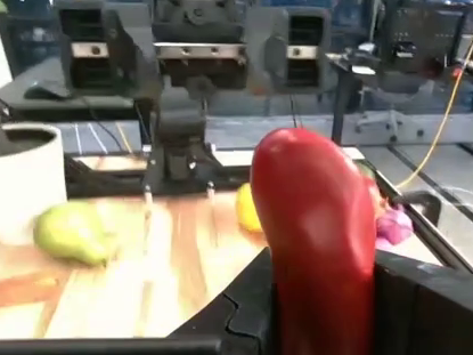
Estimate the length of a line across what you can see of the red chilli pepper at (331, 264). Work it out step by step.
Physical size ≈ 2.2 cm
Opposite edges: (274, 266), (374, 263)
Size in pixels = sqrt((374 - 274)^2 + (266 - 263)^2) = 100 px
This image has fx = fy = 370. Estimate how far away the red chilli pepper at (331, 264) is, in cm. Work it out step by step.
Distance from the camera = focal length * physical size / size in pixels = 370 * 2.2 / 100 = 8.1 cm
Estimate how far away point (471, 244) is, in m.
2.14
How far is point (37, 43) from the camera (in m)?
3.13
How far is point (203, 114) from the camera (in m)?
0.62
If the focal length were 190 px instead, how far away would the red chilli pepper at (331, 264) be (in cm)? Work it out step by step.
Distance from the camera = focal length * physical size / size in pixels = 190 * 2.2 / 100 = 4.2 cm
